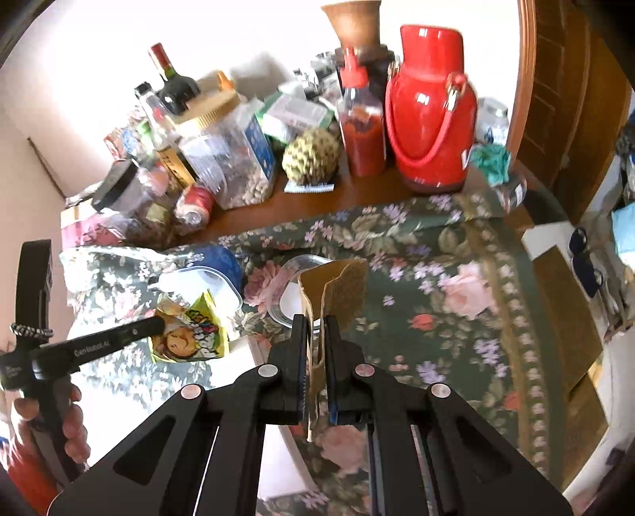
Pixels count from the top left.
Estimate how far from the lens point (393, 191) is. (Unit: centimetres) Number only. 29.1
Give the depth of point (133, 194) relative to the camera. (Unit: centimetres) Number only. 26.6
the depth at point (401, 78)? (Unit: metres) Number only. 0.185
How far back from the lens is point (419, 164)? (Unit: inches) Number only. 9.0
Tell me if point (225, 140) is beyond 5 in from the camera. Yes
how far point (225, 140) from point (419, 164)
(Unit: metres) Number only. 0.227
